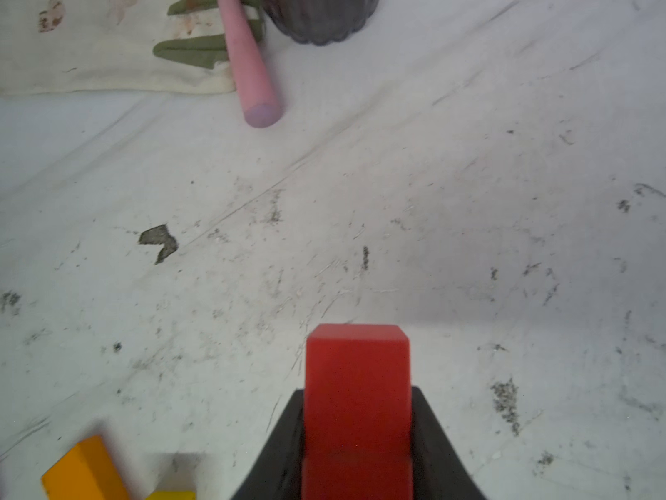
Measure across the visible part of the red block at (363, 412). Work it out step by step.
True span ≈ 3.0 cm
Edge pixels: (303, 412), (411, 412)
Span in the image = 411 - 303 = 108 px
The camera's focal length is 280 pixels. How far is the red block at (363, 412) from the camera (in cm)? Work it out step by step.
Depth = focal length * true span / span in the image = 280 * 3.0 / 108 = 7.8 cm
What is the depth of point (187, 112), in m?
0.231
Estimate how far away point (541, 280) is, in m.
0.180
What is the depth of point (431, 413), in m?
0.079
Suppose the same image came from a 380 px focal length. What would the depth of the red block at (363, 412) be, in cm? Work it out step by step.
Depth = focal length * true span / span in the image = 380 * 3.0 / 108 = 10.6 cm
